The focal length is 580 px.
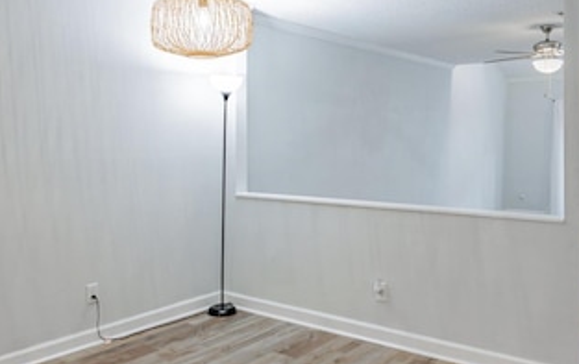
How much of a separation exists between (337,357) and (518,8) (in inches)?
125

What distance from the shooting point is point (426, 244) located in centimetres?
369

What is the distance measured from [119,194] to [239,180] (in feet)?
3.63

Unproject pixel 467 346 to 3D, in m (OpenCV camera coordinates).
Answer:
(1.07, 0.97, 3.56)

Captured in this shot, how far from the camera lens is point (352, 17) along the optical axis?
16.7 ft

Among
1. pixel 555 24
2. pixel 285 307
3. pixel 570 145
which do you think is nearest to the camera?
pixel 570 145

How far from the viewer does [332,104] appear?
6.00 meters

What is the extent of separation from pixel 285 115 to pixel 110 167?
1977 mm

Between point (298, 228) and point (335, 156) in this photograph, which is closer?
point (298, 228)

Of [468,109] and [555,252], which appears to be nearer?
[555,252]

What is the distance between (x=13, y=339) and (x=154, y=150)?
1.45m

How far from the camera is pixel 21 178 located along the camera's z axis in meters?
3.45

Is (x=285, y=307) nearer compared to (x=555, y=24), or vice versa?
(x=285, y=307)

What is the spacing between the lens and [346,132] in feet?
20.5

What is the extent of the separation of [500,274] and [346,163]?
3038 millimetres

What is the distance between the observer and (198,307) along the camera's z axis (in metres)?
4.61

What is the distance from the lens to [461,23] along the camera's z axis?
5.36 metres

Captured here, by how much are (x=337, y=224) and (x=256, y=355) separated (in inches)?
40.4

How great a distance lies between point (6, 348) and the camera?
348cm

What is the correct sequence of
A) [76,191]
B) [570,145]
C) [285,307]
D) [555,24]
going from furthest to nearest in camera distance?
1. [555,24]
2. [285,307]
3. [76,191]
4. [570,145]

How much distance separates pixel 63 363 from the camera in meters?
3.63

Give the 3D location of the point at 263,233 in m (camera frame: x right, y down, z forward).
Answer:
(-0.19, 0.39, 4.57)

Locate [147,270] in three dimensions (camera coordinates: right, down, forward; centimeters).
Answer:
(-99, 61, 419)
